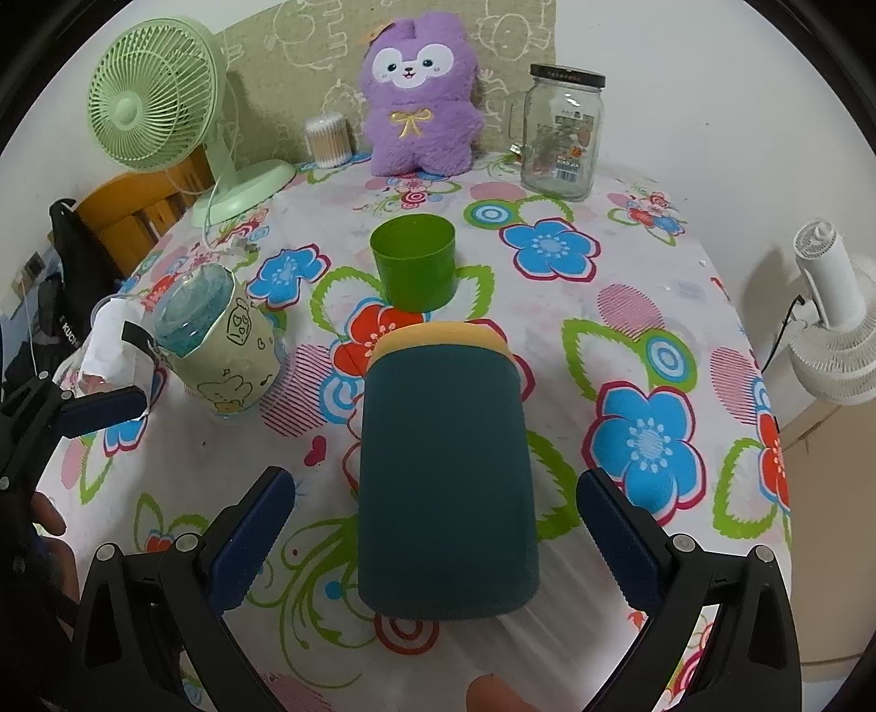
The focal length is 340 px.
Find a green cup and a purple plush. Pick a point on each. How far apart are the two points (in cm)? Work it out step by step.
Green cup: pixel (411, 248), depth: about 21.1 cm
Purple plush: pixel (424, 122), depth: about 28.2 cm
Gap in the image plane: about 18.1 cm
Depth gap = 28.2 - 21.1 = 7.1 cm
Straight-line distance = sqrt(gap in the image plane^2 + depth gap^2) = sqrt(18.1^2 + 7.1^2) = 19.4 cm
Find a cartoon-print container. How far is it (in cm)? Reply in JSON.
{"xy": [214, 337], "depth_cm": 13.3}
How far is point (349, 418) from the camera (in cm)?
17.4
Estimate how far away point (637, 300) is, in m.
0.21
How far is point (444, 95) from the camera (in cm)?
26.4
